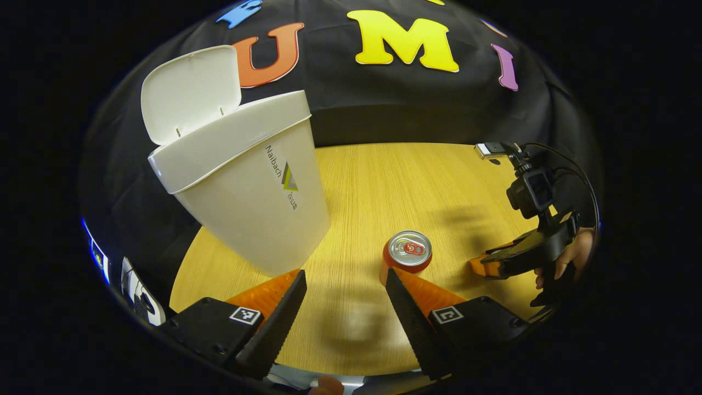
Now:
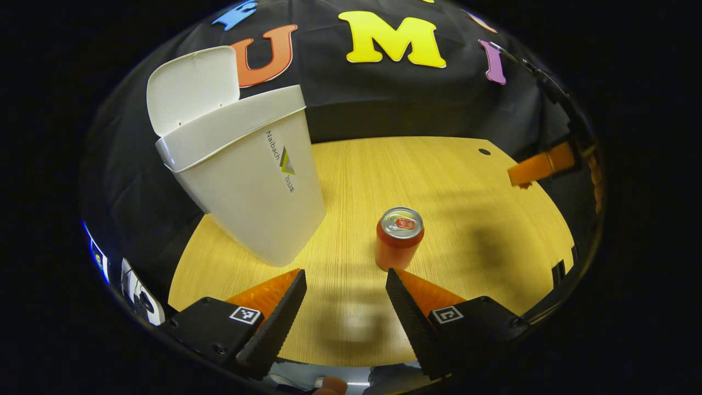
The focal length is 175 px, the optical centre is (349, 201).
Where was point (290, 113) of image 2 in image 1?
[293, 125]
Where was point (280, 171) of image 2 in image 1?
[282, 188]
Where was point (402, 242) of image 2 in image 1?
[409, 269]
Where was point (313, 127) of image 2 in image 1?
[319, 132]
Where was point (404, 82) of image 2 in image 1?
[415, 86]
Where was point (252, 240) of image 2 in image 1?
[253, 256]
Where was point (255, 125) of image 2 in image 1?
[253, 139]
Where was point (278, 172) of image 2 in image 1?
[280, 189]
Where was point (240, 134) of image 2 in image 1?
[237, 151]
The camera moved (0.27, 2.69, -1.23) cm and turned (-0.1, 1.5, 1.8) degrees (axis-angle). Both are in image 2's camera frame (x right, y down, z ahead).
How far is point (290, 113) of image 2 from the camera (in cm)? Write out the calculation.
Same point in image 1: (293, 125)
Lens distortion: too large to triangulate
Estimated depth ≈ 18.5 cm
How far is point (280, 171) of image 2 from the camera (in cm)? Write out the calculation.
Same point in image 1: (282, 188)
Lens distortion: too large to triangulate
Estimated depth ≈ 21.1 cm
